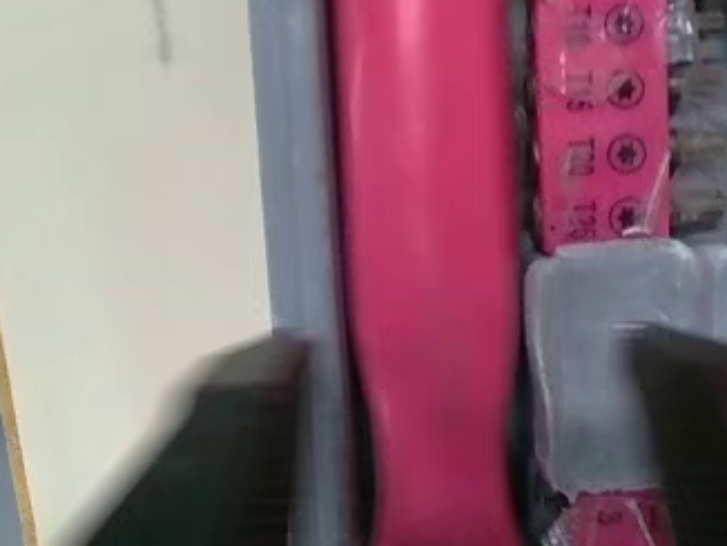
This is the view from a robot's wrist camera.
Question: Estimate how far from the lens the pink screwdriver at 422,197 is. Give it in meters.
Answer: 0.106 m

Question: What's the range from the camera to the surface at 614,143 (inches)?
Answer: 4.1 in

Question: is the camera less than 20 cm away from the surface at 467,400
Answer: yes

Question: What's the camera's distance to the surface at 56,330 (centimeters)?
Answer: 13.3 cm

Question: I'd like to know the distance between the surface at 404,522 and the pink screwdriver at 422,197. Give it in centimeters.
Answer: 4.1 cm

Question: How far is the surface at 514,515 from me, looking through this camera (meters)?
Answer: 0.112 m

